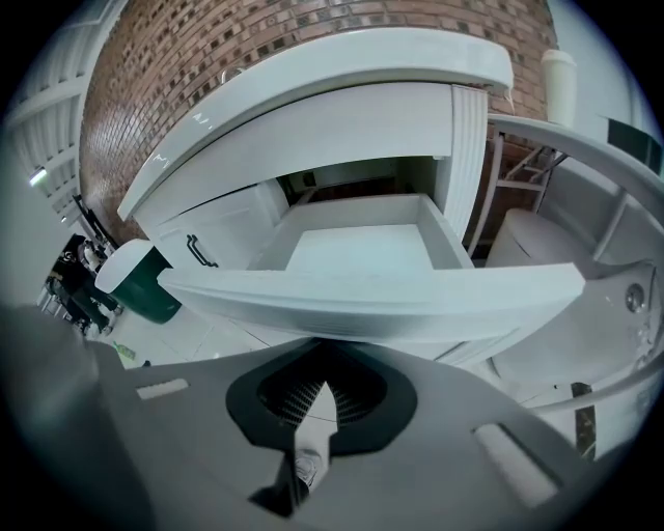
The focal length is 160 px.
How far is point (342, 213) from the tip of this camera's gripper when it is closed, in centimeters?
21.4

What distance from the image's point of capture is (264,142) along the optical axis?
0.621 feet

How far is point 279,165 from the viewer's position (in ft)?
0.704

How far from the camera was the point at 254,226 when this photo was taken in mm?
304

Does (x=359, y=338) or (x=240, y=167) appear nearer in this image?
(x=359, y=338)

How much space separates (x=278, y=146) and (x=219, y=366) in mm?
257

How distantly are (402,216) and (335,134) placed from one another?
0.167 metres

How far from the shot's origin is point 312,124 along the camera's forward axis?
16.9 cm

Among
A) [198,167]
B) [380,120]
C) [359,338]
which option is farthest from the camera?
[198,167]

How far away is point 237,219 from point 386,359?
1.149 ft

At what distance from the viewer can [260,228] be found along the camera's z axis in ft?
0.998

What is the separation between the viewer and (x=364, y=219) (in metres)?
0.270

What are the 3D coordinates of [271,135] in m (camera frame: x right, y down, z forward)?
(-0.087, -0.177, 0.181)

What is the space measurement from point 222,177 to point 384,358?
34.4cm

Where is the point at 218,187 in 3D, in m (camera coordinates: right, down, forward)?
(-0.220, -0.139, 0.248)

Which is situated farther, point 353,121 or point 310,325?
point 353,121

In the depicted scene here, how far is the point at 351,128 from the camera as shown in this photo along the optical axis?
167 millimetres

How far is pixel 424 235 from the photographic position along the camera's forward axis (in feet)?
0.726

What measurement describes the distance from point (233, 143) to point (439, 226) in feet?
1.068

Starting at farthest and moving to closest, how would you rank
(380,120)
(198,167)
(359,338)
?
(198,167), (380,120), (359,338)

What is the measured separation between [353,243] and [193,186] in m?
0.351

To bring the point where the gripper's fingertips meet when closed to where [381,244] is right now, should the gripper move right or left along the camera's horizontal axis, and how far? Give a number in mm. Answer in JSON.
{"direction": "right", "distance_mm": 86}

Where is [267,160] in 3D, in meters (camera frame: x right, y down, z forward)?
(-0.101, -0.154, 0.209)

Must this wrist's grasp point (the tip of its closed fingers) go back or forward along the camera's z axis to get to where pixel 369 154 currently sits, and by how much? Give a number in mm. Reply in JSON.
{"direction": "forward", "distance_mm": 81}

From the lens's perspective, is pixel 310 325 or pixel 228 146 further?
pixel 228 146

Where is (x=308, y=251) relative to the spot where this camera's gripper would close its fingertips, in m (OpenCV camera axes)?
(-0.032, -0.066, 0.151)

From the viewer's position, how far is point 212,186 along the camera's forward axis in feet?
0.808
